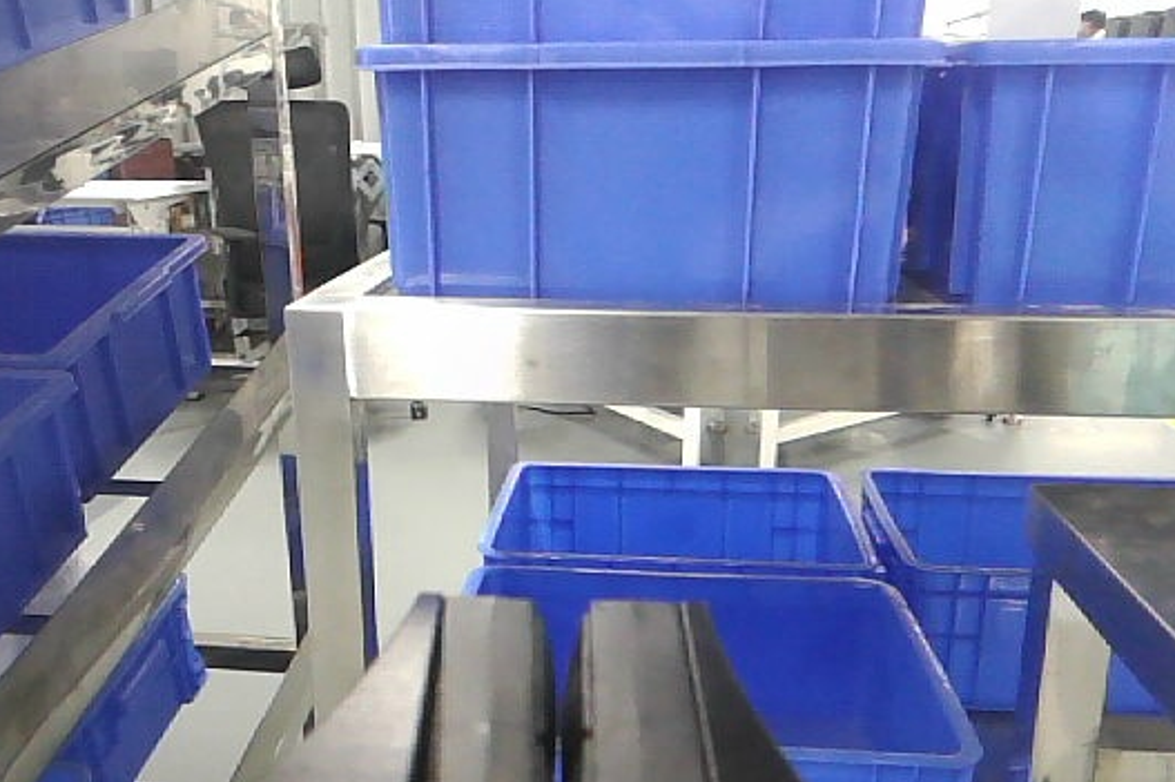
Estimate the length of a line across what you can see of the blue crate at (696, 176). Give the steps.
Real size ~ 31.6 cm
Edges: (389, 176), (908, 176)
Apparent size = 908 - 389 = 519 px
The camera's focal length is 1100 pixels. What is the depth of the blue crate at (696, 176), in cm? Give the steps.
Distance from the camera = focal length * real size / apparent size = 1100 * 31.6 / 519 = 67.0 cm
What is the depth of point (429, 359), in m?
0.660
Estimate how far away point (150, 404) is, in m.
1.206
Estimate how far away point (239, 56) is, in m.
1.083
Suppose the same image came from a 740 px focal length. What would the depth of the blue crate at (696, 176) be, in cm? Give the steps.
Distance from the camera = focal length * real size / apparent size = 740 * 31.6 / 519 = 45.1 cm
